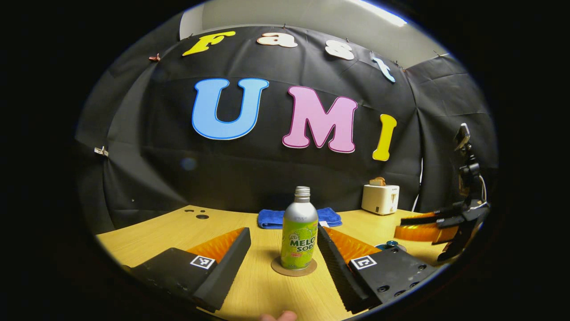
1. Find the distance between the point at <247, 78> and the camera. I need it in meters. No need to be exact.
Its depth is about 0.51 meters.
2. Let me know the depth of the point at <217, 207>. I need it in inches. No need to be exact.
22 inches.
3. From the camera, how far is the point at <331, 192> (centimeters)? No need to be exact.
61 centimeters or so.
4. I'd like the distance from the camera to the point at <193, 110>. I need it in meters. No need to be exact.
Its depth is about 0.49 meters.
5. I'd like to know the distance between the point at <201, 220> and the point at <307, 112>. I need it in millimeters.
About 632 millimeters apart.
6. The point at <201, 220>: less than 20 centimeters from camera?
No.
